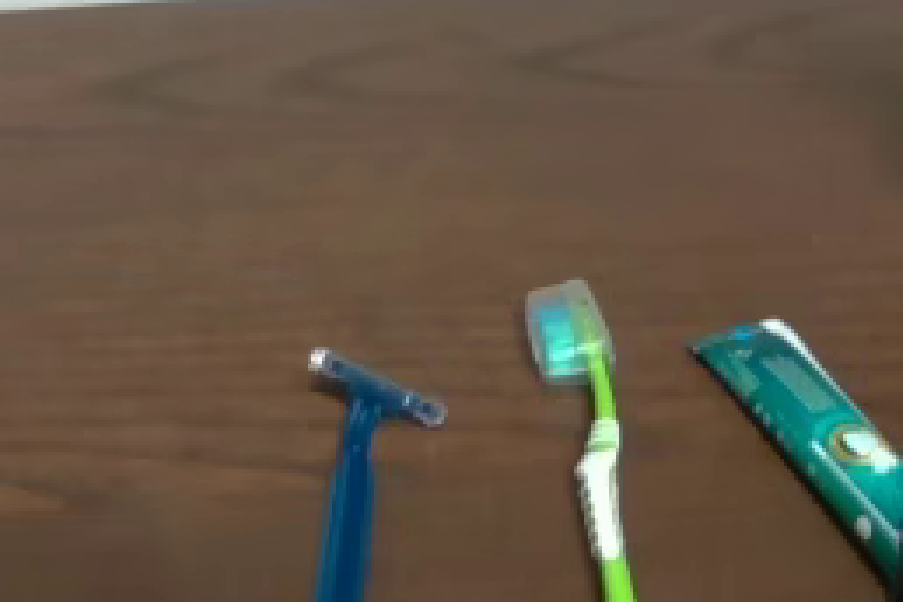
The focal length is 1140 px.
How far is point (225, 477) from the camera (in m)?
0.330
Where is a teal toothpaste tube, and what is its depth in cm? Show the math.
Pixel: (873, 491)
Opposite edges: (791, 466), (860, 407)
Apparent size = √((860 − 791)² + (466 − 407)²) = 91 px
True size ≈ 2.6 cm
Distance from the camera = focal length × true size / apparent size = 1140 × 2.6 / 91 = 32.6 cm
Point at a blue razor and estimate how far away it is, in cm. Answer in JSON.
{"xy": [383, 400], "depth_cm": 34.9}
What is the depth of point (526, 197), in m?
0.448
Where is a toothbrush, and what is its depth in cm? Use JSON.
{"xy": [568, 334], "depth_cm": 35.9}
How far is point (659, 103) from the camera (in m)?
0.508
